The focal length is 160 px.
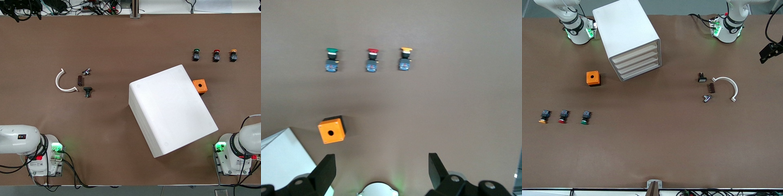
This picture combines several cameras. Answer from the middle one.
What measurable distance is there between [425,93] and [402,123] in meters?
0.154

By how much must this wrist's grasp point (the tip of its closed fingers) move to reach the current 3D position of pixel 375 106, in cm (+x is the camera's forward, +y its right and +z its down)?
(45.5, -5.4, -3.0)

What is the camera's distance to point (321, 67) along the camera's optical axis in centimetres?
56.3

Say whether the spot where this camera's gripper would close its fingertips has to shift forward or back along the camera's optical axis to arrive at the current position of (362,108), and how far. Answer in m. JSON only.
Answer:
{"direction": "forward", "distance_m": 0.453}

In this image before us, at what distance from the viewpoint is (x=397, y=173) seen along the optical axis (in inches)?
28.16

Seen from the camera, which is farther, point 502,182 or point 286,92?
point 502,182

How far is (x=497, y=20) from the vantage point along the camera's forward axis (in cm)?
56.1

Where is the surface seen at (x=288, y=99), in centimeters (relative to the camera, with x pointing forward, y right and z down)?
(58.5, -38.8, 0.4)

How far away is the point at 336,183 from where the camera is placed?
705 mm

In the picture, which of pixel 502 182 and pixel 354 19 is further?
pixel 502 182

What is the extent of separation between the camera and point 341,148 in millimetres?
659

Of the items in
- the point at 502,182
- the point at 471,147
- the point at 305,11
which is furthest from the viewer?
the point at 502,182

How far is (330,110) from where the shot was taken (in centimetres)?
60.9

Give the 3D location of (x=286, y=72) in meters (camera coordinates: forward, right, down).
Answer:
(0.558, -0.377, -0.095)

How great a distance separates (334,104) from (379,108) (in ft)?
0.565

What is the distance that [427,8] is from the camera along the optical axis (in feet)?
1.751

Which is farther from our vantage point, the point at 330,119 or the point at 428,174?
the point at 428,174

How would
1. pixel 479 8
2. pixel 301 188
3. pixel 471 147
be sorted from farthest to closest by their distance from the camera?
pixel 471 147 > pixel 479 8 > pixel 301 188

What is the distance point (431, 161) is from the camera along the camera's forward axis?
0.134 m

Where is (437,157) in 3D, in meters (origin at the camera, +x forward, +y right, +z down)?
(0.137, 0.039, 0.051)

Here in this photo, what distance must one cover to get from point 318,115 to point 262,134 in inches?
9.23

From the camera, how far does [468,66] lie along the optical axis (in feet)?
1.969

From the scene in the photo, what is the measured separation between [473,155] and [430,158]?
699 millimetres

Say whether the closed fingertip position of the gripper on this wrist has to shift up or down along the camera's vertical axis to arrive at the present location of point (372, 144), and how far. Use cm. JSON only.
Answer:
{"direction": "down", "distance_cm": 13.4}

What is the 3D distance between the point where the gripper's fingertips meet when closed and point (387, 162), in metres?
0.576

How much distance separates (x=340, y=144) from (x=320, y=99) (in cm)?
20.5

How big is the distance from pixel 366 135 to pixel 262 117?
0.398 meters
